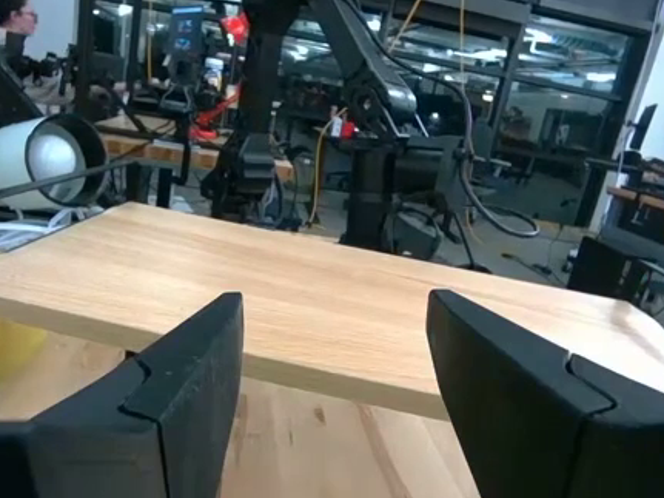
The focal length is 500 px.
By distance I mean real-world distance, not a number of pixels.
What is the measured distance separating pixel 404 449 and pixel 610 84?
473.3 centimetres

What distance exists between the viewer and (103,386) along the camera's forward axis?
0.212ft

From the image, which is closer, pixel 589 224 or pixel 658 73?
pixel 658 73

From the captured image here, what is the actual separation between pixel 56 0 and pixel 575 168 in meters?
4.125

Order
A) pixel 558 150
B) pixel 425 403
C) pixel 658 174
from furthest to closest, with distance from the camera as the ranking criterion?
1. pixel 558 150
2. pixel 658 174
3. pixel 425 403

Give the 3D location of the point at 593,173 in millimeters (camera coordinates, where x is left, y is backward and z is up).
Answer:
(-2254, -4473, 657)

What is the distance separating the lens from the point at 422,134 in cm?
55.6

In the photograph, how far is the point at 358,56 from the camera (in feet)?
1.839

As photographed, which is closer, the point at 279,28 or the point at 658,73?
the point at 279,28

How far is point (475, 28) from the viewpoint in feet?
14.340

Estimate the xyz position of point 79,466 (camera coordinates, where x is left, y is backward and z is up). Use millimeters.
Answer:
(20, -39, -17)

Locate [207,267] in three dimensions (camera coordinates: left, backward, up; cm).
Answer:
(7.7, -30.5, -1.1)

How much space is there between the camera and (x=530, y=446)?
0.240ft

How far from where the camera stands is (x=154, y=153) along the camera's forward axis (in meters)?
1.691

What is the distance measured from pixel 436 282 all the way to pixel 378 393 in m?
0.158

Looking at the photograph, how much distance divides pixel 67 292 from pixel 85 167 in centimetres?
43.0

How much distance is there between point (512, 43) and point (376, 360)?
4.764m

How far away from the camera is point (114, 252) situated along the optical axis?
0.987ft

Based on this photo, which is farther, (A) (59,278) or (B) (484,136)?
(B) (484,136)

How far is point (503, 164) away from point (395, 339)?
15.067 feet

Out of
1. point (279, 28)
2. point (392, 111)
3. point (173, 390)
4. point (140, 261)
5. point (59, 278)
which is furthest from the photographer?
point (279, 28)

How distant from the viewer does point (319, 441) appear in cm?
39.2

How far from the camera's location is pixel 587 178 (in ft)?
14.644
